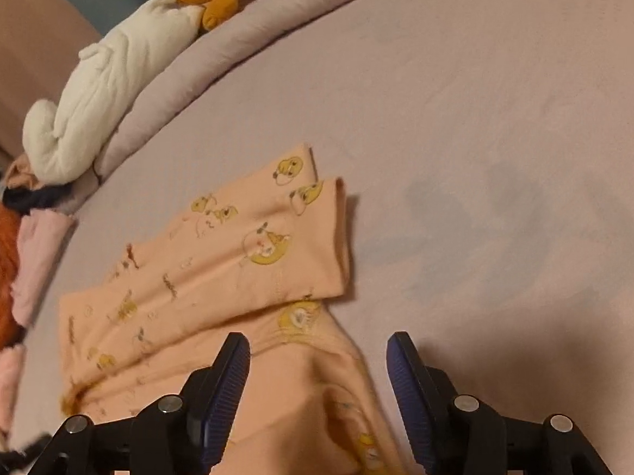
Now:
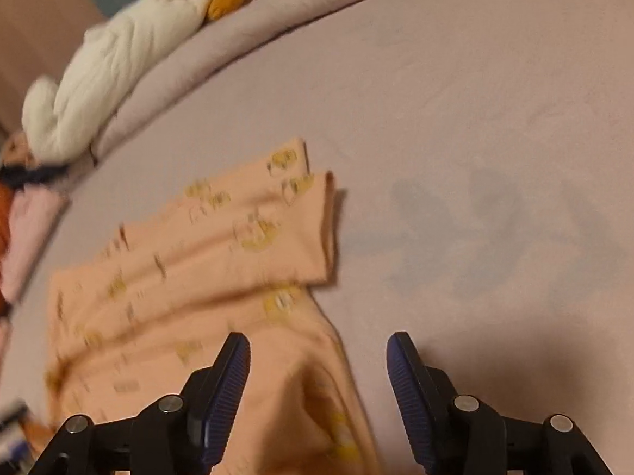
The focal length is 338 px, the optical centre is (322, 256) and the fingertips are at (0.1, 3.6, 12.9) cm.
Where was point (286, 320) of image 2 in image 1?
[303, 337]
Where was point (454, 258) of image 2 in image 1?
[476, 262]
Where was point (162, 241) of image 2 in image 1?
[171, 259]
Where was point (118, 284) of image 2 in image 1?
[128, 306]
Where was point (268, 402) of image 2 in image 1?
[287, 424]
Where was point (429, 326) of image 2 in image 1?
[452, 335]
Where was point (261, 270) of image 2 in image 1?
[274, 285]
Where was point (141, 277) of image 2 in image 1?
[151, 298]
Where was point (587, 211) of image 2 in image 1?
[610, 202]
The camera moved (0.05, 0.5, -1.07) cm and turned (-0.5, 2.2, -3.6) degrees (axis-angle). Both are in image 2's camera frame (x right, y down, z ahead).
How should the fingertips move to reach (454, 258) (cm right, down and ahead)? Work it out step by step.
Match in image 1: (476, 262)
Lens distortion: too large to triangulate
Estimated depth ≈ 16.8 cm
Right of the camera ≈ 6.9 cm
Down from the camera ≈ 0.1 cm
Offset = (right, down, depth) − fingertips = (6.9, 0.1, 16.8) − (0.1, 3.6, 12.9) = (6.8, -3.5, 3.9) cm
Between the fingers? no
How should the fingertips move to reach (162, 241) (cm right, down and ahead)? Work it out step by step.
Match in image 1: (171, 259)
Lens distortion: too large to triangulate
Estimated depth ≈ 27.4 cm
Right of the camera ≈ -14.0 cm
Down from the camera ≈ -1.3 cm
Offset = (right, down, depth) − fingertips = (-14.0, -1.3, 27.4) − (0.1, 3.6, 12.9) = (-14.1, -4.9, 14.5) cm
Between the fingers? no
